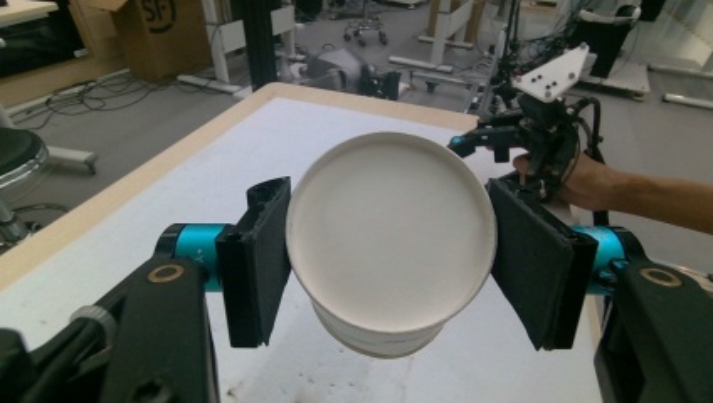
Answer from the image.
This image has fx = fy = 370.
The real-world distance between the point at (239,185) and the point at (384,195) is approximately 0.41 m.
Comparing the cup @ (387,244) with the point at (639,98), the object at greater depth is the point at (639,98).
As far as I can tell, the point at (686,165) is 1.82 m from the camera.
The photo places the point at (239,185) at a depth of 0.46 m.
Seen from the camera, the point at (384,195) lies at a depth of 0.09 m.
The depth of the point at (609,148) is 1.93 m.
